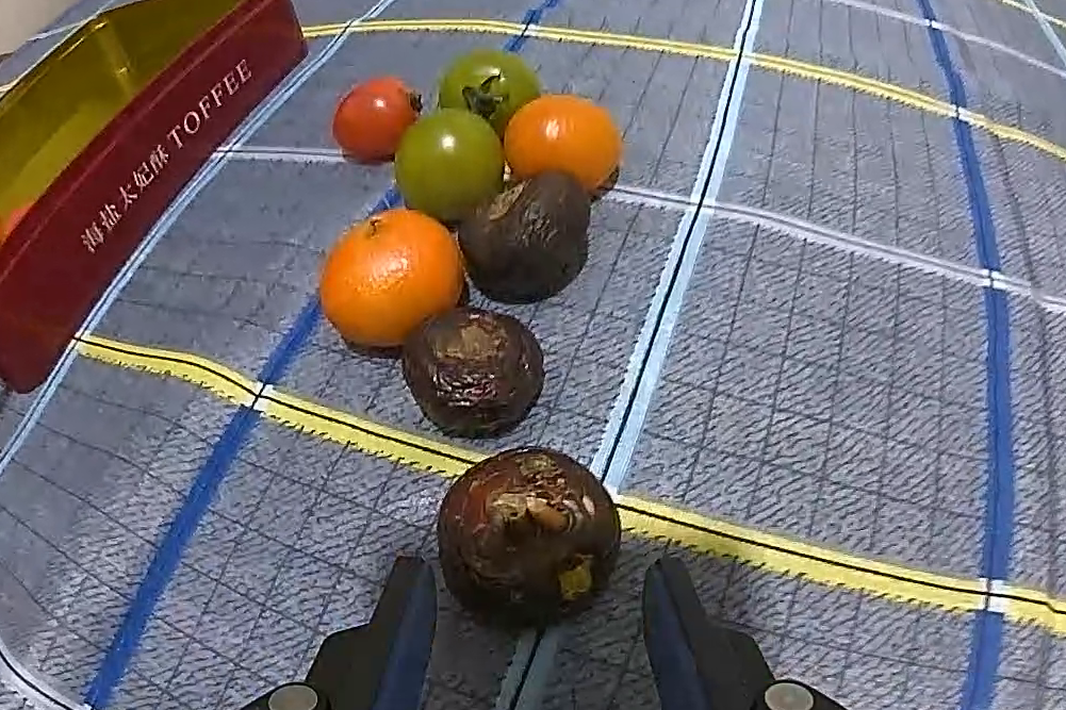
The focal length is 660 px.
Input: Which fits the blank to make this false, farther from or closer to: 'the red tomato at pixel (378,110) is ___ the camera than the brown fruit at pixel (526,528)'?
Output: closer to
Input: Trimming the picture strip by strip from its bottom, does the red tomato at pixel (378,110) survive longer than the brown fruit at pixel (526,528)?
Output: yes
